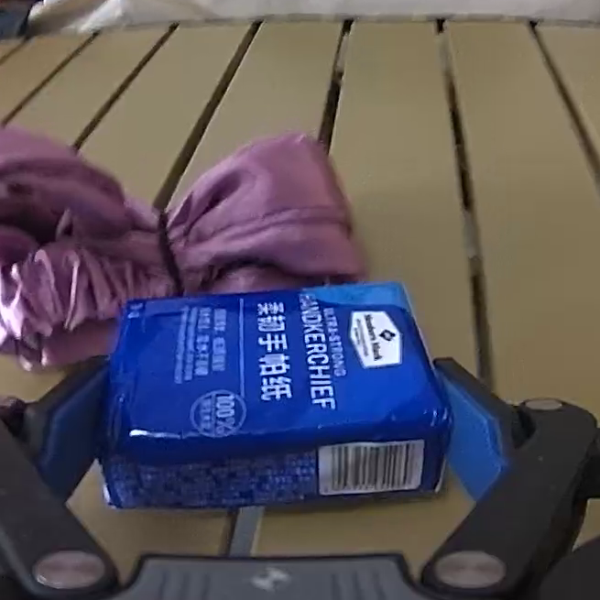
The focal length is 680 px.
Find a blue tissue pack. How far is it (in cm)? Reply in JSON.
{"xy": [299, 394], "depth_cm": 12.2}
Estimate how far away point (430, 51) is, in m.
0.378
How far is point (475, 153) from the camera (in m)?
0.282
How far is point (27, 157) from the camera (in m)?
0.161
